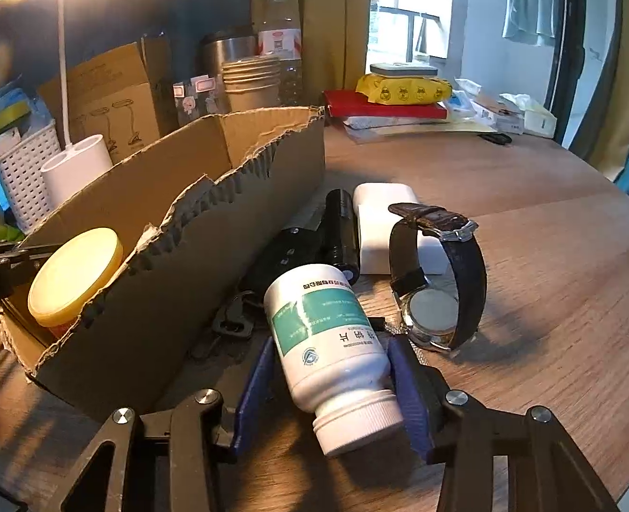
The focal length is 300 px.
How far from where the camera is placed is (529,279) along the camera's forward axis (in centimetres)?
17.2

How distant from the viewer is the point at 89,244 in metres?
0.11

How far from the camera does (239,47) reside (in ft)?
1.05

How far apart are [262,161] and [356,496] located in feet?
0.58

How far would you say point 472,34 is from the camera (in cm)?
151.7

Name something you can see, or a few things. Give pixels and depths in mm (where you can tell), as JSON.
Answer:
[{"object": "white pill bottle", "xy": [325, 332], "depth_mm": 106}, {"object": "black key fob", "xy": [282, 256], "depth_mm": 180}, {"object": "wristwatch", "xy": [450, 279]}, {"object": "jar", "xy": [74, 275]}, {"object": "black flashlight", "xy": [342, 232], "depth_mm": 193}, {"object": "box", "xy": [181, 246], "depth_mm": 120}]

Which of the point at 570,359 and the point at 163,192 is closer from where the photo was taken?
the point at 570,359

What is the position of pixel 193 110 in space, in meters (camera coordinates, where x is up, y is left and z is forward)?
(0.170, 0.144, 0.298)

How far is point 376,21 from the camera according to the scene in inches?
64.69

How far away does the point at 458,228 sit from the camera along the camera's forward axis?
4.59 inches

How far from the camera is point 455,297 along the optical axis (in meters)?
0.17

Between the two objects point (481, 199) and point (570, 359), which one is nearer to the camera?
point (570, 359)

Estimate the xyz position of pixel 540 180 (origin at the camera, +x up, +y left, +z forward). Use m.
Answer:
(0.097, -0.280, 0.282)

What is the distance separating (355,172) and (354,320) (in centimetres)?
21.4

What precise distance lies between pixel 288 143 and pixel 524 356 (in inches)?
7.78

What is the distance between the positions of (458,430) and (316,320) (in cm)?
6.5

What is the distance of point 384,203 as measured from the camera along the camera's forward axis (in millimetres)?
208
